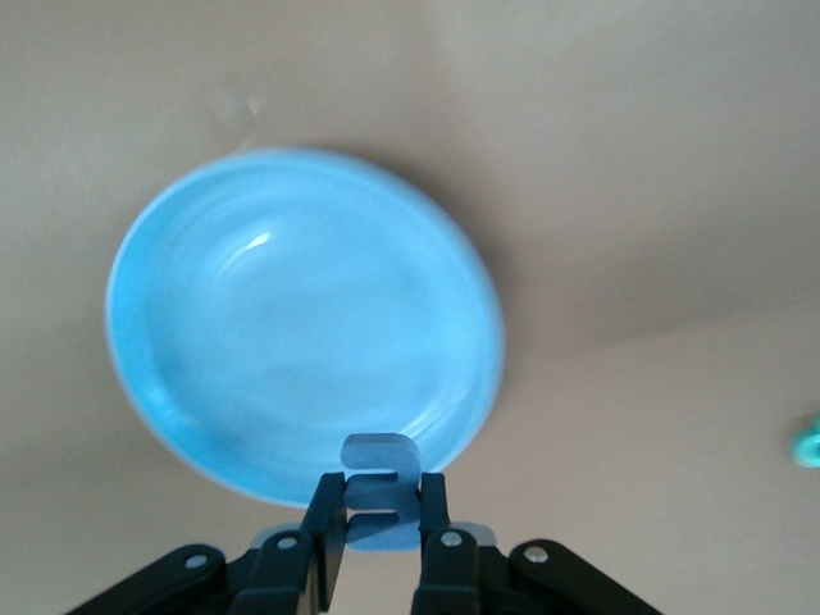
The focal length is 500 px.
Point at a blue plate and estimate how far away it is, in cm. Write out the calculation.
Position in the image: (300, 306)
Opposite edges: (116, 370), (487, 274)
Size in the image = √((487 − 116)² + (370 − 274)²) = 383 px
Real size ≈ 19.5 cm
Distance from the camera = focal length × real size / size in the image = 500 × 19.5 / 383 = 25.5 cm
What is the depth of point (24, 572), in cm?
35.2
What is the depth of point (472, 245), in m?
0.23
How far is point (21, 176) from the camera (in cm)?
24.3
